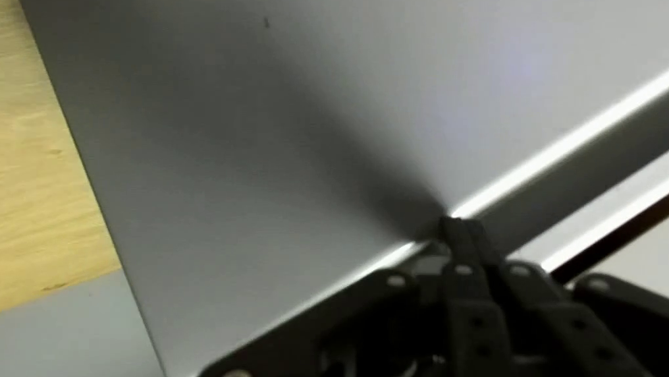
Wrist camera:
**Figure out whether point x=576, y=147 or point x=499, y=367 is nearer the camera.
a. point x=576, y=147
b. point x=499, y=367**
b

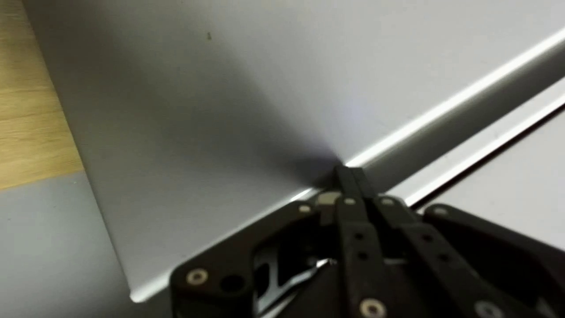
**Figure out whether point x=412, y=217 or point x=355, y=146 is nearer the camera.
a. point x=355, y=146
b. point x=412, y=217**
b

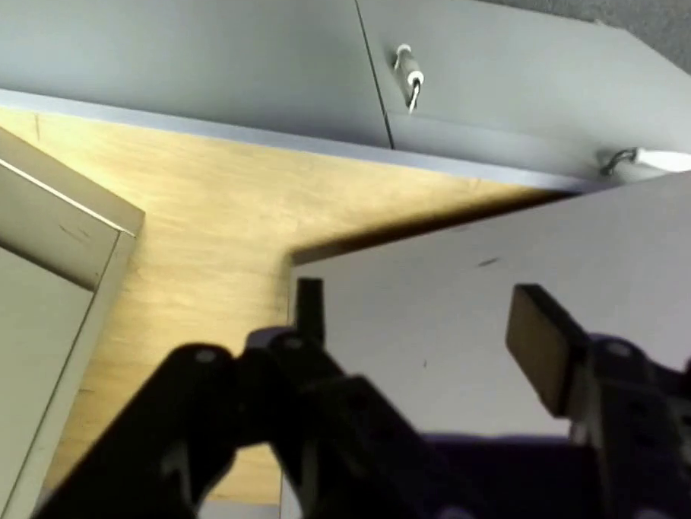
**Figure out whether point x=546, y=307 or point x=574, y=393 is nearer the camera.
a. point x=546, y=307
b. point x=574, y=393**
b

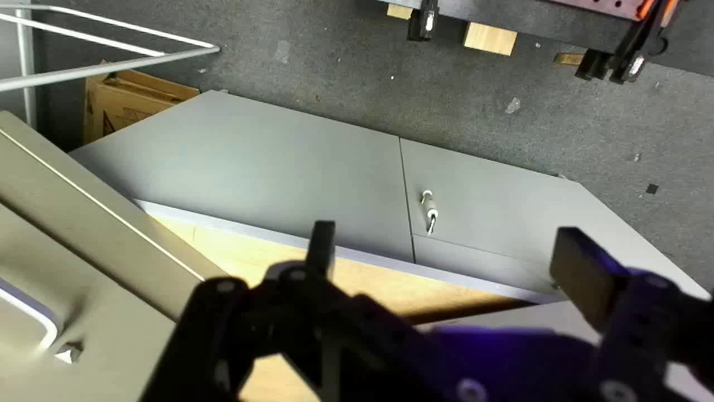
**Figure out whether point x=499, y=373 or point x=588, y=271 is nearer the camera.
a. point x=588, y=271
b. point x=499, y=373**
b

